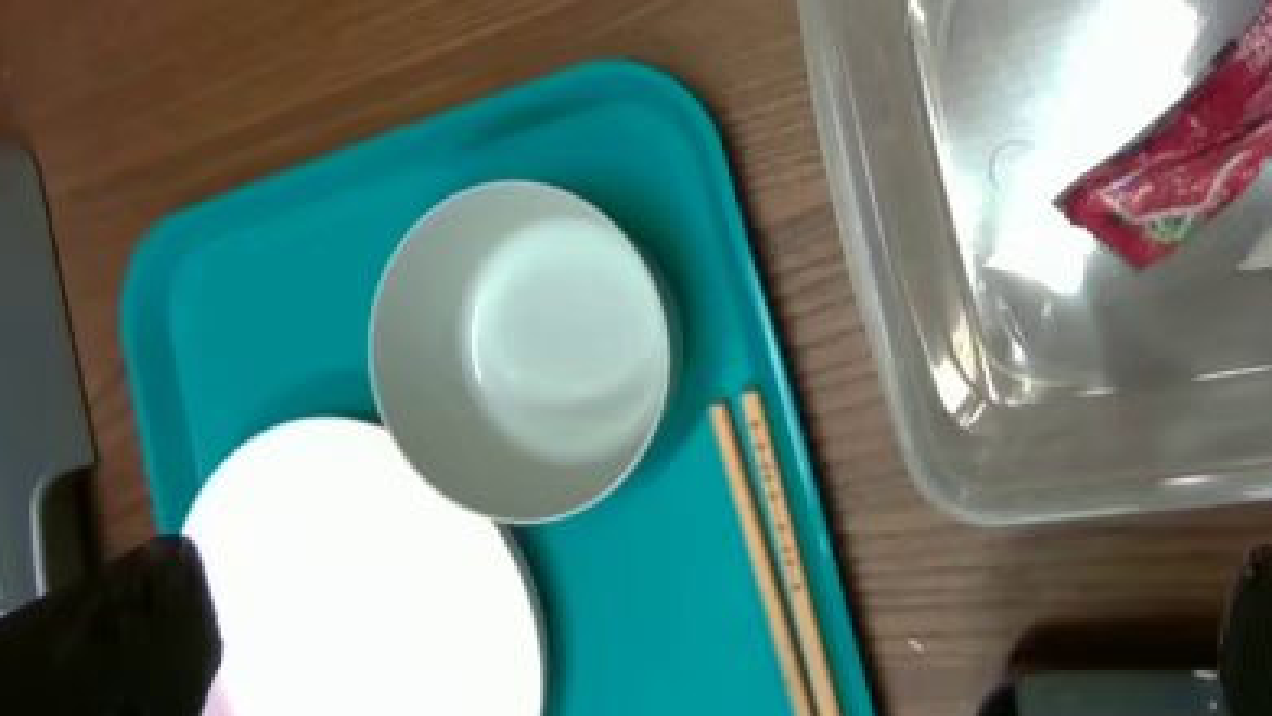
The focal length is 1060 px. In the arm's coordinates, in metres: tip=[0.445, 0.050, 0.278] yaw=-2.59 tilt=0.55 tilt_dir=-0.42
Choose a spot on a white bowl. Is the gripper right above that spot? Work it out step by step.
White bowl: at (515, 327)
Spot straight below the gripper: (987, 326)
Error right in the image ≈ -0.181 m
Error up in the image ≈ -0.006 m
Image right, in the arm's axes = (cos(yaw), sin(yaw)) = (cos(-2.59), sin(-2.59)) = (-0.852, -0.524)
Image up, in the arm's axes = (-sin(yaw), cos(yaw)) = (0.524, -0.852)
Move = error right × image right + error up × image up = -0.181 × (-0.852, -0.524) + (-0.006) × (0.524, -0.852) = (0.151, 0.100) m
Goal = tip + move = (0.445, 0.050) + (0.151, 0.100) = (0.596, 0.150) m
Distance to move = √(0.151² + 0.100²) = 0.181 m
Lined up (within 0.02 m)? 0.181 ≥ 0.02, so no
